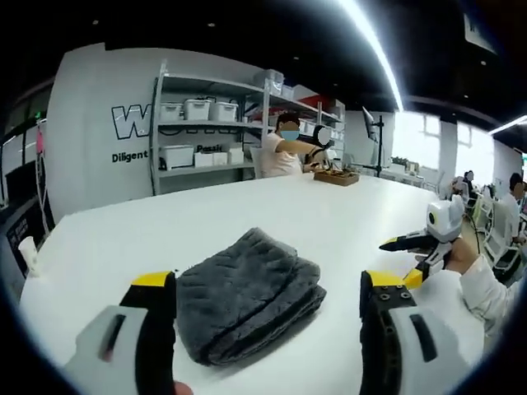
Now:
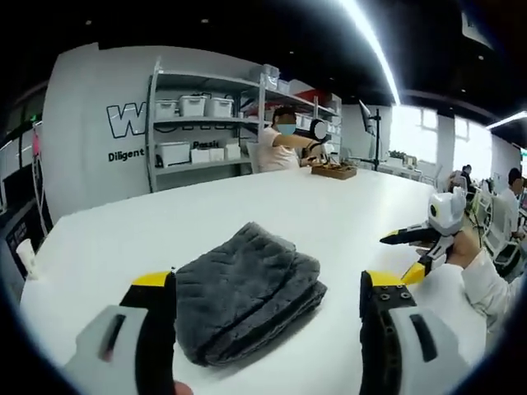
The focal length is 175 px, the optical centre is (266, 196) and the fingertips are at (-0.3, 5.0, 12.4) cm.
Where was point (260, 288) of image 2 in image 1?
[262, 291]
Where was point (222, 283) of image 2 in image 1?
[227, 286]
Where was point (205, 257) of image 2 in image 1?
[210, 260]
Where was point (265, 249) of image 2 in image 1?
[268, 254]
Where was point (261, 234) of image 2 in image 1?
[264, 239]
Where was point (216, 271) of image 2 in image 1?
[220, 275]
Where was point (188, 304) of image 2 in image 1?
[193, 306]
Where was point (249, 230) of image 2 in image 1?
[252, 236]
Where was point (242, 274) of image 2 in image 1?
[246, 277]
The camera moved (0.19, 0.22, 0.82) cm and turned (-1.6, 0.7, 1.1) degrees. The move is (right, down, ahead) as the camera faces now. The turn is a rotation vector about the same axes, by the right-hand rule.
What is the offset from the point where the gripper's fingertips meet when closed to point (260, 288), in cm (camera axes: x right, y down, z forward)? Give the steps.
In image 1: (262, 291)
Lens distortion: too large to triangulate
Estimated depth: about 15.1 cm
Right of the camera: about -0.5 cm
Down from the camera: about 8.8 cm
From the fingertips = (right, down, depth) - fingertips = (-0.5, 8.8, 15.1) - (-0.3, 5.0, 12.4) = (-0.2, 3.8, 2.7) cm
Between the fingers? no
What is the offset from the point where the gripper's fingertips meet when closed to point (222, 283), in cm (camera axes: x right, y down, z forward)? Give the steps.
In image 1: (227, 286)
Lens distortion: too large to triangulate
Estimated depth: about 15.2 cm
Right of the camera: about -4.3 cm
Down from the camera: about 8.5 cm
From the fingertips = (right, down, depth) - fingertips = (-4.3, 8.5, 15.2) - (-0.3, 5.0, 12.4) = (-4.0, 3.5, 2.8) cm
Between the fingers? no
